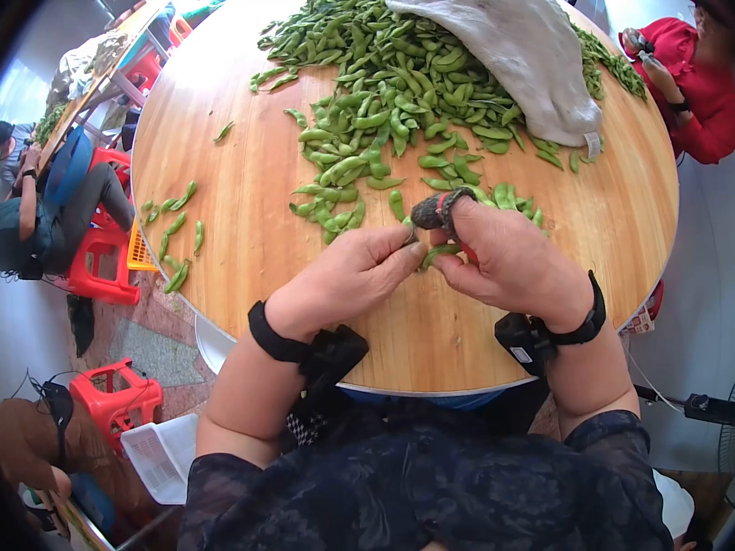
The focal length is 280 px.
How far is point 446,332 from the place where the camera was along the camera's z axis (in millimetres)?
277

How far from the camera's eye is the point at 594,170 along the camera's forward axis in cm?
28.2

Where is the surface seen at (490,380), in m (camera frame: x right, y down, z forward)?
(0.131, 0.113, 0.267)

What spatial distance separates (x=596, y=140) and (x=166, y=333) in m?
1.646

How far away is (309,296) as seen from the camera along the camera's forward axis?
0.205 metres

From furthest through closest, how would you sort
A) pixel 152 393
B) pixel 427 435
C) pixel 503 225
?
pixel 152 393
pixel 427 435
pixel 503 225

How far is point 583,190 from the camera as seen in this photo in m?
0.283

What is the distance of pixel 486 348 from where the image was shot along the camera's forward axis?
0.271 m

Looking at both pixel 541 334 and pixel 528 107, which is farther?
pixel 528 107

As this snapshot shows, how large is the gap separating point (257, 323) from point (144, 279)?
144.7 centimetres

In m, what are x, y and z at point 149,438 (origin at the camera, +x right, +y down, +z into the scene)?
(-1.065, 0.771, 0.867)

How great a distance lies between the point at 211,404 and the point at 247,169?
28.2cm

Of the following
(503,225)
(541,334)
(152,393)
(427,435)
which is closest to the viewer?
(503,225)

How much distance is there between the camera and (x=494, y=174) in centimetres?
29.4

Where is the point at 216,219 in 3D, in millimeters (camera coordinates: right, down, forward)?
(-192, -70, 314)

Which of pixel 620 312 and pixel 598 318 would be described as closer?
pixel 598 318

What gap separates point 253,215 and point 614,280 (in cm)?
46.9

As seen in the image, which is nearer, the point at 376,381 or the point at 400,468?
the point at 400,468

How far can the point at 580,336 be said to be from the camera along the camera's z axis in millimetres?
181

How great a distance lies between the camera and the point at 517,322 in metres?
0.221

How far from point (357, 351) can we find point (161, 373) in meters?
1.409

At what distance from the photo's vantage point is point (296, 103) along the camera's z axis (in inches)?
12.95

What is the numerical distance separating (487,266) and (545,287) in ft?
0.155
